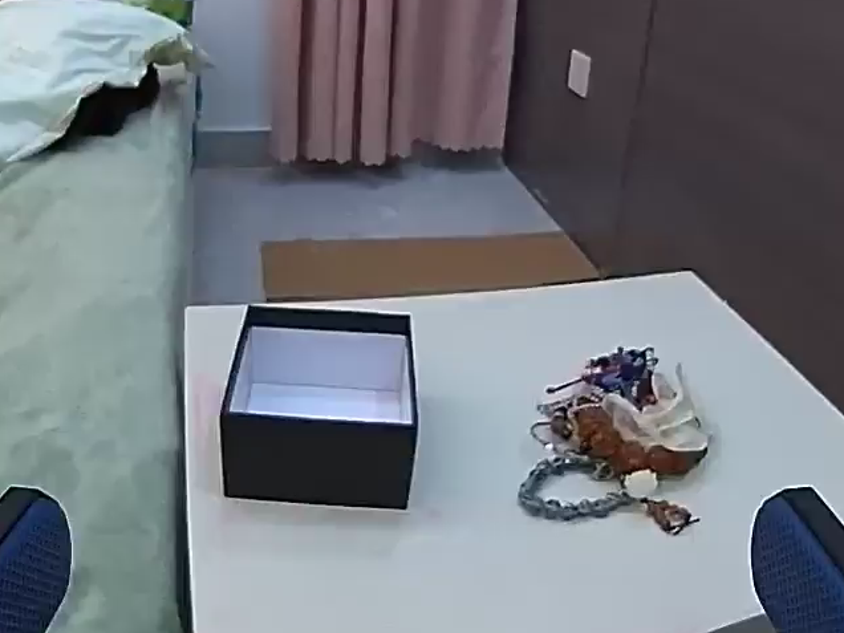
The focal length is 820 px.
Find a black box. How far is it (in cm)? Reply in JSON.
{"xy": [321, 425], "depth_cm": 41.0}
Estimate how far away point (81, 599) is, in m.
0.357
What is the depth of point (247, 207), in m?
1.877
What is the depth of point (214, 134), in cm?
204.2
